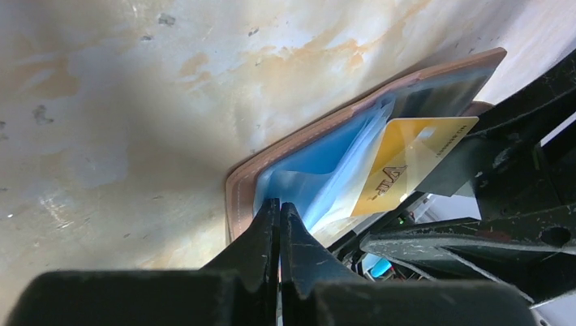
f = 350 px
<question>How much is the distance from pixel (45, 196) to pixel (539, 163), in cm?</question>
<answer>The distance is about 21.5 centimeters.</answer>
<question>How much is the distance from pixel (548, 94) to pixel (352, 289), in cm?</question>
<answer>The distance is about 18.5 centimeters.</answer>
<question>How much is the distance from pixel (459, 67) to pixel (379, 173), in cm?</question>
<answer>The distance is about 6.4 centimeters.</answer>
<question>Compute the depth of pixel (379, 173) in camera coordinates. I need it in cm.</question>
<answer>Looks like 18.7 centimeters.</answer>
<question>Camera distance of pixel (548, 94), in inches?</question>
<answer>It's 6.6 inches away.</answer>
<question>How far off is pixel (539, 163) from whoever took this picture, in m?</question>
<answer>It's roughly 0.184 meters from the lens.</answer>
